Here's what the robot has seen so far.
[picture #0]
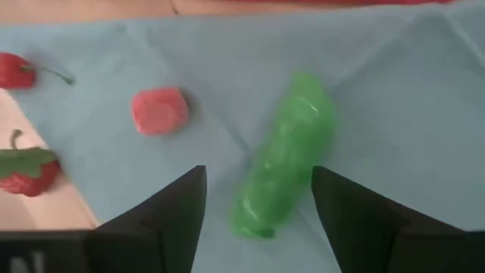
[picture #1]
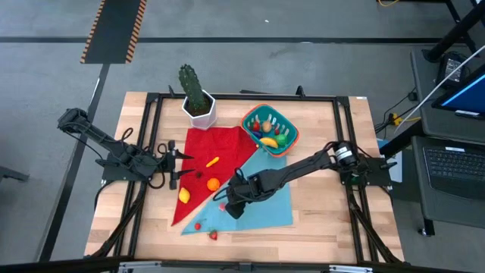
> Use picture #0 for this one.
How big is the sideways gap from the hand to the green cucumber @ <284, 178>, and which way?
Right: 1.0 centimetres.
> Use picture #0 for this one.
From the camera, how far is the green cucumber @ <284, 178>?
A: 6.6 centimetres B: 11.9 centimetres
B
